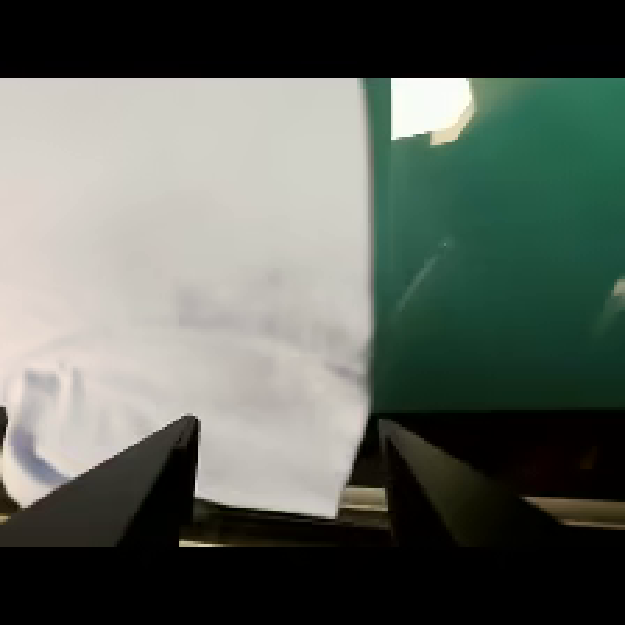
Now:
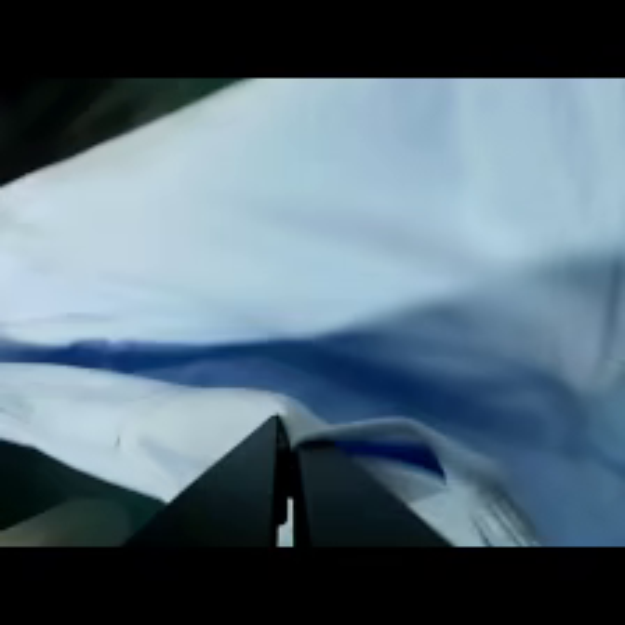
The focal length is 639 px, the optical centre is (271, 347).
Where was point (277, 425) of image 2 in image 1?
on the gripper
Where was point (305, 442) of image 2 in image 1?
on the gripper
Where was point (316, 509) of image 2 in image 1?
on the gripper
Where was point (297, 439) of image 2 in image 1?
on the gripper
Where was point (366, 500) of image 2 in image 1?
on the gripper
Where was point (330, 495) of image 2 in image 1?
on the gripper
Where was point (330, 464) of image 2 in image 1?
on the gripper
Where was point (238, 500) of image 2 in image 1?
on the gripper
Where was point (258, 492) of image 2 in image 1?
on the gripper
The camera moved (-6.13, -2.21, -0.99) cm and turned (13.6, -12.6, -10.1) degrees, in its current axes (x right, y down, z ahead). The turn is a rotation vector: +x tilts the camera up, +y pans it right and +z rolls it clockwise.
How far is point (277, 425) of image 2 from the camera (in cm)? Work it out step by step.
Match in image 1: it moves with the camera, so can't triangulate
Depth: about 15.5 cm
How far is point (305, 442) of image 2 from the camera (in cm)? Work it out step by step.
Match in image 1: it moves with the camera, so can't triangulate
Depth: about 14.4 cm
